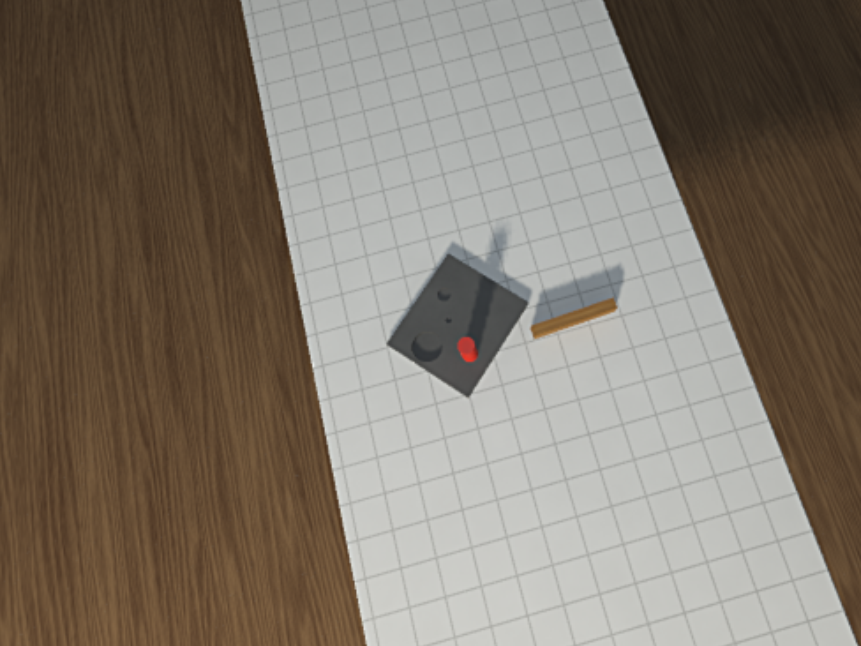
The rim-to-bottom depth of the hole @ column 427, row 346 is 0.8cm.
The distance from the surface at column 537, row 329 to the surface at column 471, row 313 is 8.7cm.
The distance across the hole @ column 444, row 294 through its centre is 1.7cm.
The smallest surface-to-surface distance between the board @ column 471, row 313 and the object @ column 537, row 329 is 1.9cm.
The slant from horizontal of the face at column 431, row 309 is 1°.
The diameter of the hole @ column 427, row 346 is 3.9cm.
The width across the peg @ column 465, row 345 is 2.0cm.
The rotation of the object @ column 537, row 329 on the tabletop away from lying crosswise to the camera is 17°.
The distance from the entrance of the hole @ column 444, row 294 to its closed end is 0.4cm.
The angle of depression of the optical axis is 76°.
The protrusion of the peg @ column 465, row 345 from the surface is 6.6cm.
